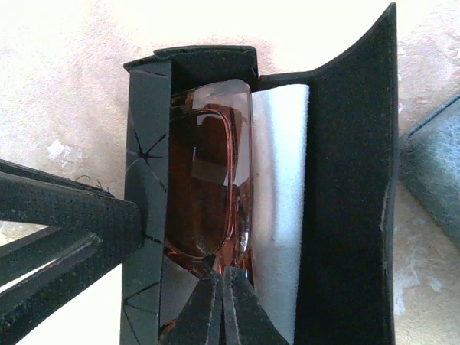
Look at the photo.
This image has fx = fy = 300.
Operator: To get the tool pointing straight at the black case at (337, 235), which way do I go and by how much (millimeters)?
Robot: 35mm right; 17mm up
